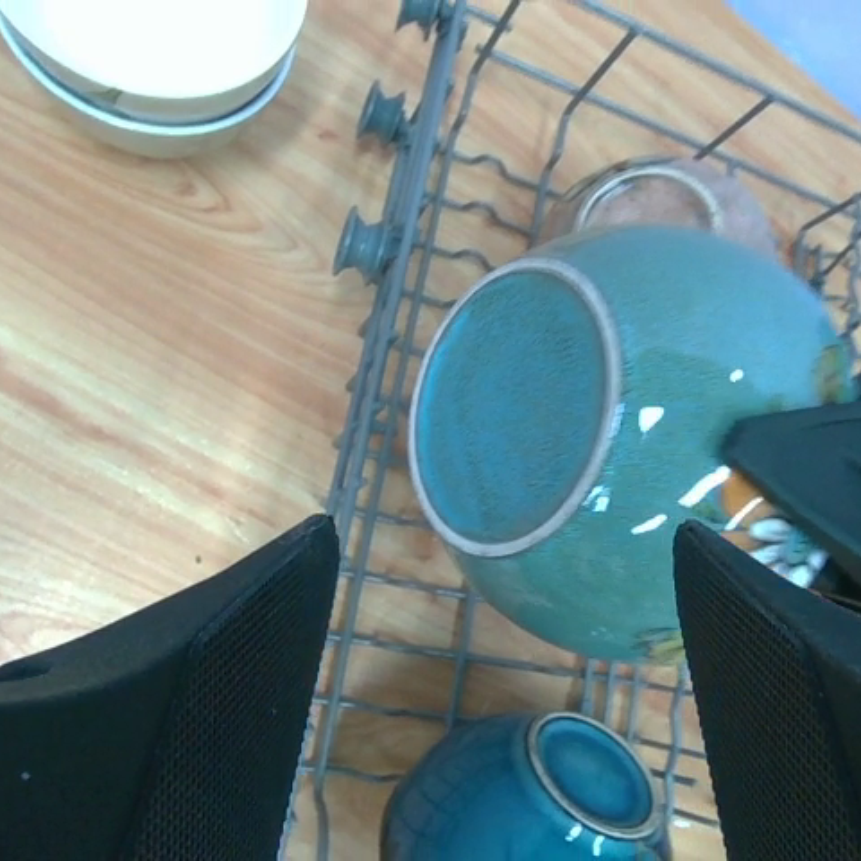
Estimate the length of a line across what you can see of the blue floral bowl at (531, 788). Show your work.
Physical size ≈ 10.3 cm
Opposite edges: (397, 786), (652, 786)
Apparent size = 652 - 397 = 255 px
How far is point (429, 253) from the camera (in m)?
0.408
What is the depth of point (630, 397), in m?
0.200
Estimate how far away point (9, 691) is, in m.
0.063
